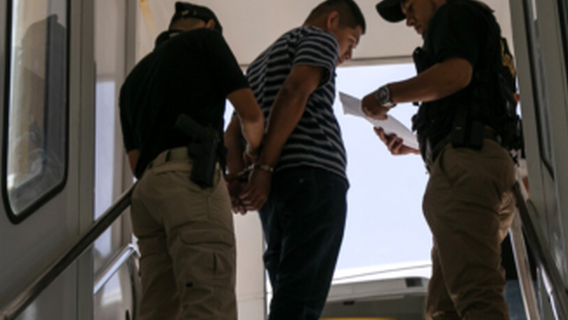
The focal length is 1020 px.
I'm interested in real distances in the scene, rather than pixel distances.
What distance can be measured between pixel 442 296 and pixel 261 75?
135cm

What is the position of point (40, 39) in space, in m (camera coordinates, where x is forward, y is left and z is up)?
(3.75, 0.89, 0.44)

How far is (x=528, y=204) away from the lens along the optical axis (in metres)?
3.66

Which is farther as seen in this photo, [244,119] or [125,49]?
[125,49]

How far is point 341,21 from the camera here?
15.1 feet

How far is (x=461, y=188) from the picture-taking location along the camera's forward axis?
11.7 ft

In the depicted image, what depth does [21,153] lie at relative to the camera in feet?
11.6

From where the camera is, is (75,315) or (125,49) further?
(125,49)

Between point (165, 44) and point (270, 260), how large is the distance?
1017 mm

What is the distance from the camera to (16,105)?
3.51 metres

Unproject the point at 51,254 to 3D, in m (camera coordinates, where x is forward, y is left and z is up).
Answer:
(3.63, 0.83, -0.34)

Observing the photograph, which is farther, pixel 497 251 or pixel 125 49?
pixel 125 49

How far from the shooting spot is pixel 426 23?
4.17 meters

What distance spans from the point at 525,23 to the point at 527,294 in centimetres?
130

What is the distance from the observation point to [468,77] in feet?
11.9

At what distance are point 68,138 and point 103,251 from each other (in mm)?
637

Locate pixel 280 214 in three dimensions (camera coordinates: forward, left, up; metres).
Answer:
(4.25, 0.01, -0.23)

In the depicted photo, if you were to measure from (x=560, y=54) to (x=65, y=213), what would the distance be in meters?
1.87

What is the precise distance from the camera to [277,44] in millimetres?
4579

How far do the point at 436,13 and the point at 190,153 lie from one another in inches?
41.7

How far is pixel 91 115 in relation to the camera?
4.04 meters
